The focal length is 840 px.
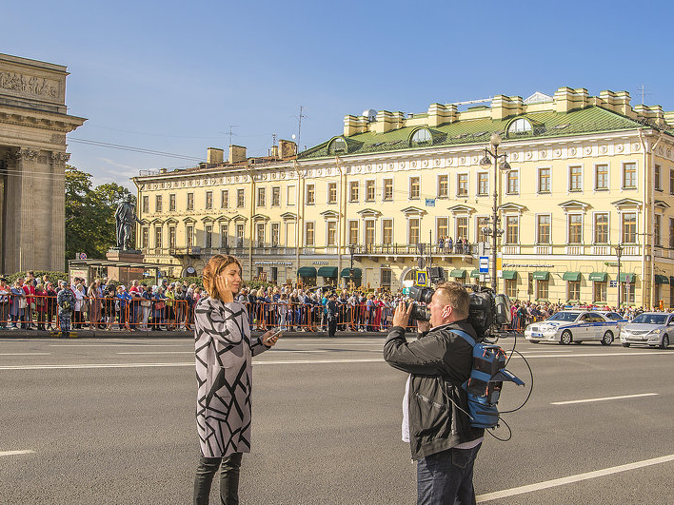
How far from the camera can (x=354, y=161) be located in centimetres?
7162

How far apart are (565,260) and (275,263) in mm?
26975

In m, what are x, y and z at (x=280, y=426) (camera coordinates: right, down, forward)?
(-0.65, 2.02, 9.73)

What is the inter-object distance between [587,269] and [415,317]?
57.0 meters

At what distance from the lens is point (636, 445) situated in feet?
31.4

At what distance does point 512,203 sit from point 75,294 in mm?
42533

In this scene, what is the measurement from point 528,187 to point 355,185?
15661 mm

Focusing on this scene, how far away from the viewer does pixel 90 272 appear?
43.1 meters

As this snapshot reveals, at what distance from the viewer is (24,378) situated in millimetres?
12878

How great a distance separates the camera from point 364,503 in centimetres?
651

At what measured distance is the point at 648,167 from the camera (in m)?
57.2

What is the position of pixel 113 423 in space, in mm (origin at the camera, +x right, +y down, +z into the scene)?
(-2494, 1917, 9410)

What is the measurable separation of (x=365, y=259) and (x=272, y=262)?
10.2m

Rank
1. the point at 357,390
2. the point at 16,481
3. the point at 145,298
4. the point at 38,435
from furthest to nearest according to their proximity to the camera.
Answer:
the point at 145,298
the point at 357,390
the point at 38,435
the point at 16,481

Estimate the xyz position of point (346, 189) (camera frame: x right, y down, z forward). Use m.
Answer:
(0.78, -5.33, 71.93)

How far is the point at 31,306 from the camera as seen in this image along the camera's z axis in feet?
86.9

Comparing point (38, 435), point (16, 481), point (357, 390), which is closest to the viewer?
point (16, 481)

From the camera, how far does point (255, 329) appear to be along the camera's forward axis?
2944cm

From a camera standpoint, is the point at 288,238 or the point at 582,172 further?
the point at 288,238

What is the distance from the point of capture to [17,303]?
26.0 metres

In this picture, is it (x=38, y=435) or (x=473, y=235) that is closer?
(x=38, y=435)

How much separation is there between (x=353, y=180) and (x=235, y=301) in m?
66.6

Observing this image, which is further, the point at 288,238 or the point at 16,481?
the point at 288,238
